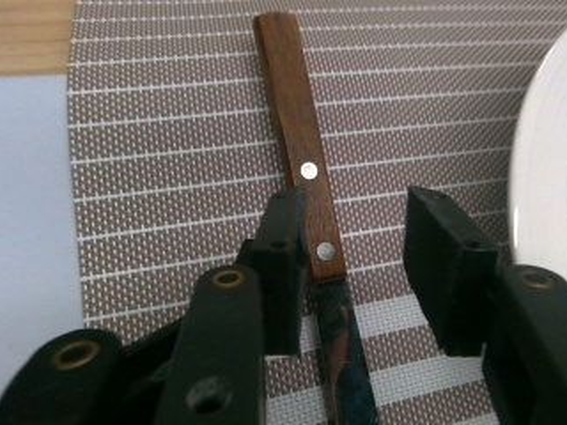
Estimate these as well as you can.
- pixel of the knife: (300, 163)
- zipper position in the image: not visible
